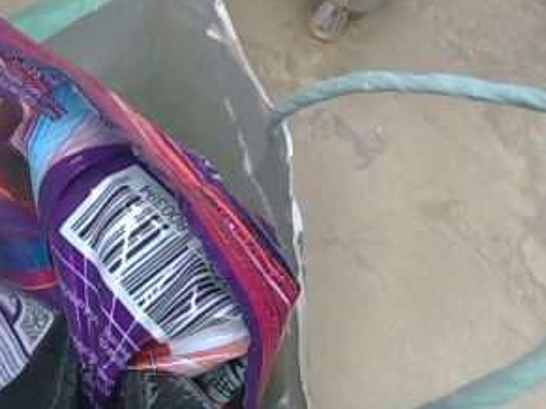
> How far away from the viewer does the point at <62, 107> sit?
12.8 centimeters
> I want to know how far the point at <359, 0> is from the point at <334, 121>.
8.3 centimeters
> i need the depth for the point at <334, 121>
52.0 centimeters
